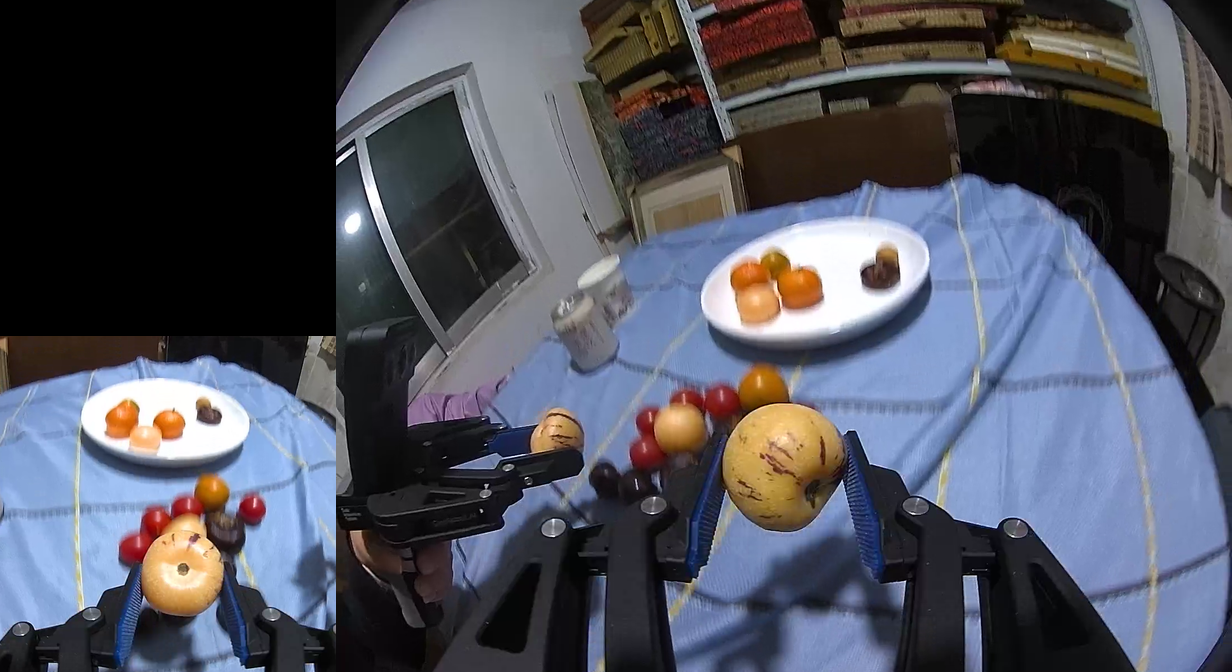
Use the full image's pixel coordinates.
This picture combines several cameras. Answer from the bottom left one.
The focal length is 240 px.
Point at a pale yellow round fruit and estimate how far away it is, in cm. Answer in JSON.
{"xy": [183, 572], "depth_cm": 10.4}
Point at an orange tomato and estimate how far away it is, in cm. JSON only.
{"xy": [211, 490], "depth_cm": 24.4}
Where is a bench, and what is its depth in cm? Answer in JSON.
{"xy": [28, 565], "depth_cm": 19.5}
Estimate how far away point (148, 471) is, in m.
0.294
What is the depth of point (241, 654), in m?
0.063
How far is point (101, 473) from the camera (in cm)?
28.4
